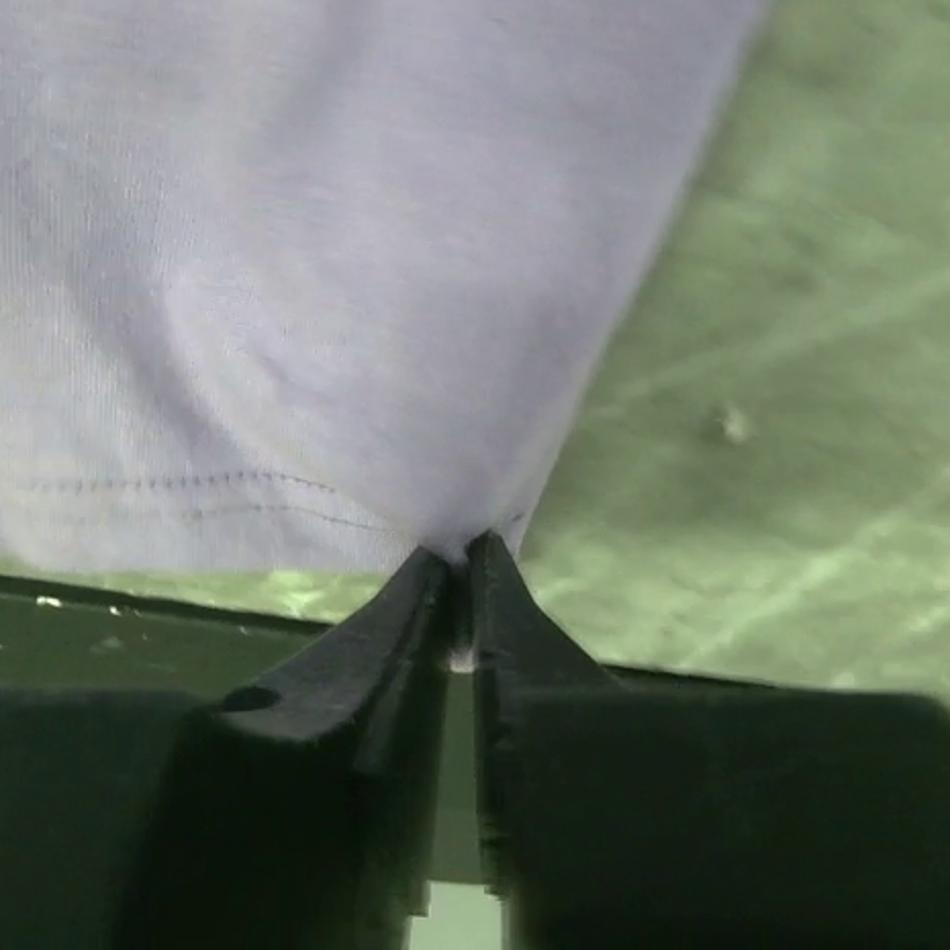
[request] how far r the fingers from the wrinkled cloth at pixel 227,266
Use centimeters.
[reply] ~6.5 centimetres
